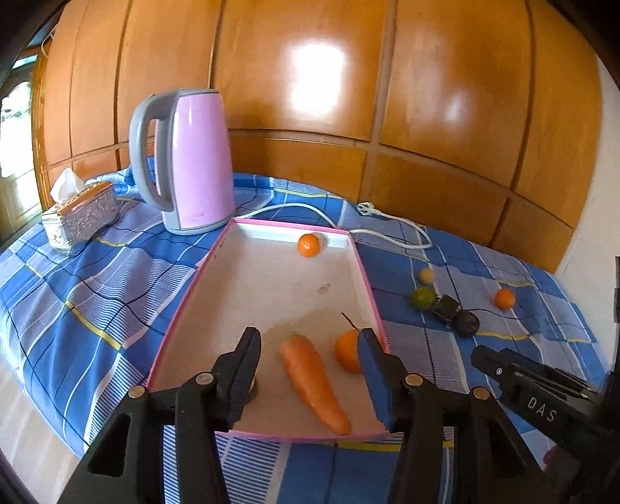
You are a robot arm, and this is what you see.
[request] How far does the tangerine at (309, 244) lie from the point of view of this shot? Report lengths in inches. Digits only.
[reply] 13.0
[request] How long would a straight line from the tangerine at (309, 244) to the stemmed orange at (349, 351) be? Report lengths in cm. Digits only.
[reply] 17.9
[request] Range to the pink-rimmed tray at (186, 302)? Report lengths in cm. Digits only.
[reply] 21.0
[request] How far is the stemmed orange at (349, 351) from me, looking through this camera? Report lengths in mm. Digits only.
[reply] 189
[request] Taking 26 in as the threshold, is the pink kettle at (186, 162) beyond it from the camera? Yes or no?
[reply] No.
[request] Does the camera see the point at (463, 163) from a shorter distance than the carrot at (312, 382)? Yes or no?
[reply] No.
